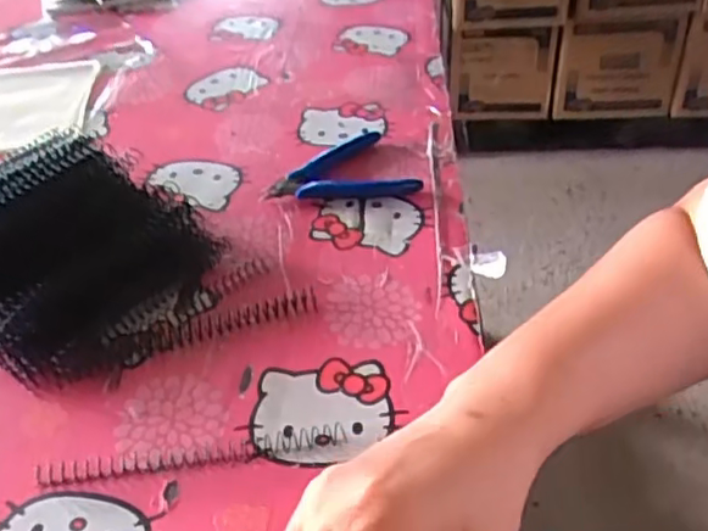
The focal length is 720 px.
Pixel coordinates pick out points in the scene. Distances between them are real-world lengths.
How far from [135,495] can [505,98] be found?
1.87 m

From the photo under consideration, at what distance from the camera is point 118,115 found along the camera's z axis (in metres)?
0.67

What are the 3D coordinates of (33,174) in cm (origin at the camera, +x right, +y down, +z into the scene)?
(-21.9, -6.2, 48.7)

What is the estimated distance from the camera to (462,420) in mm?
263

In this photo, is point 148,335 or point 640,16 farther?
point 640,16

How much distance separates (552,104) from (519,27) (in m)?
0.25

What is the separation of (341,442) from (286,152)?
298 mm

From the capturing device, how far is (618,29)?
189.6 cm

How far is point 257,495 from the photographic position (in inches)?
14.48

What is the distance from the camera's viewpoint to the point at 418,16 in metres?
0.84

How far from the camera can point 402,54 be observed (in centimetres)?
75.7

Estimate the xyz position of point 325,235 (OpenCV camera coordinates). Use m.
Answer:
(-0.021, -0.022, 0.531)

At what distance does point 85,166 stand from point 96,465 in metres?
0.22

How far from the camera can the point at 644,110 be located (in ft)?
6.69

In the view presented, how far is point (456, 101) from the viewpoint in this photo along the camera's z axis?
209.9 centimetres

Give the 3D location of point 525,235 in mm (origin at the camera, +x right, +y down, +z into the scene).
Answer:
(456, -79, 1939)

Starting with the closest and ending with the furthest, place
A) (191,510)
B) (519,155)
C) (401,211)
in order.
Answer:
(191,510) < (401,211) < (519,155)

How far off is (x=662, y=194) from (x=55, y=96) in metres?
1.61

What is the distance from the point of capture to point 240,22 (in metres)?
0.84

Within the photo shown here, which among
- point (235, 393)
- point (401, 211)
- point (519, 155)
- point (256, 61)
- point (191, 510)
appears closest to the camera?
point (191, 510)

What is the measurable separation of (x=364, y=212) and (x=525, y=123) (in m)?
1.65

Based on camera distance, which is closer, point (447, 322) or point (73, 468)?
point (73, 468)

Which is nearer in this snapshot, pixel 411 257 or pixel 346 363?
pixel 346 363
